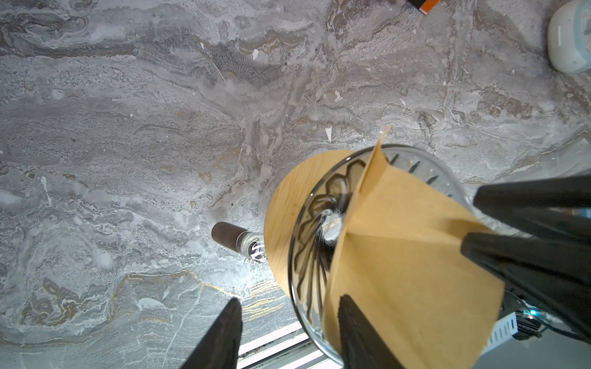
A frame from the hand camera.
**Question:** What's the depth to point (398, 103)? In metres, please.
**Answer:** 0.304 metres.

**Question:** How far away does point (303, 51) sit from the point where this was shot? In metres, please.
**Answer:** I'd estimate 0.272 metres.

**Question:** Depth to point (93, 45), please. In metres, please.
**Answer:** Approximately 0.225 metres.

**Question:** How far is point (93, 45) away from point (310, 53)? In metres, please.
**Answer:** That's roughly 0.247 metres.

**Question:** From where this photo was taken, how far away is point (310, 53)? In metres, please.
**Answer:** It's about 0.274 metres away.

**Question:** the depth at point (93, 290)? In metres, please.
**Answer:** Point (93, 290) sits about 0.232 metres away.

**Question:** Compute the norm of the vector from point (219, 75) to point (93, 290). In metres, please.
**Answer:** Estimated: 0.273 metres.

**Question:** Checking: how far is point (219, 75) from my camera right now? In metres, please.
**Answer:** It's roughly 0.252 metres from the lens.

